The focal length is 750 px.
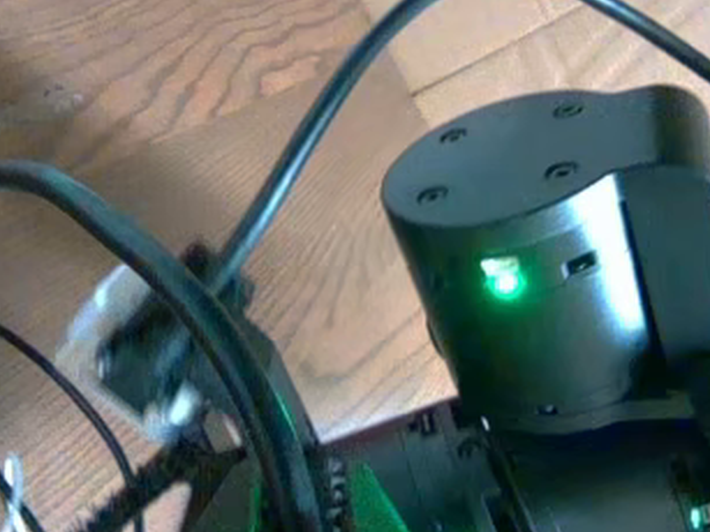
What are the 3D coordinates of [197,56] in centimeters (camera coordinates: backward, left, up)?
(-55.3, 11.9, 15.7)

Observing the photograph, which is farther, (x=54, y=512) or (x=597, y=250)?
(x=54, y=512)

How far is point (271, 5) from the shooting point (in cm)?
66.5

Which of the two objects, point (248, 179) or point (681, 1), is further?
point (681, 1)

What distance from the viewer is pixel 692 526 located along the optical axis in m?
0.19

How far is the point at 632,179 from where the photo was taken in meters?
0.15

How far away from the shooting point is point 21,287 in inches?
14.60

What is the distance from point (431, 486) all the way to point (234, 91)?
44.5cm

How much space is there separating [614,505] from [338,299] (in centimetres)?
42.2

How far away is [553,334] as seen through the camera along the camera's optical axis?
161 millimetres

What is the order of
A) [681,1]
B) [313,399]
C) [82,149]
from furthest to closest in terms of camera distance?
[681,1]
[313,399]
[82,149]

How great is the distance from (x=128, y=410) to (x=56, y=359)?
22.0 centimetres

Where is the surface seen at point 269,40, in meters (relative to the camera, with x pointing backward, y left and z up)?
(-0.642, 0.075, 0.196)

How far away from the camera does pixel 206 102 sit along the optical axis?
21.35 inches

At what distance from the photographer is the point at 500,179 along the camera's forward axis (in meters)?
0.16

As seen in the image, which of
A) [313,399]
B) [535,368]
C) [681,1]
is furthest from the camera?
[681,1]

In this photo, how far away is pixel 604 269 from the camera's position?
15.4cm

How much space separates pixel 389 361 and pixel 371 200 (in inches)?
6.09

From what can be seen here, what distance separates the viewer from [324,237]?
24.19 inches

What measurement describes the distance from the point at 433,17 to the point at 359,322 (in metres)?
0.38

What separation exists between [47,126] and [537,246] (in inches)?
13.74

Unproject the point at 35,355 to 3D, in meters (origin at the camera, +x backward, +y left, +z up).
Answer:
(-0.365, 0.159, -0.044)

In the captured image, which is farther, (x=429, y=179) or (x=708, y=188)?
(x=429, y=179)
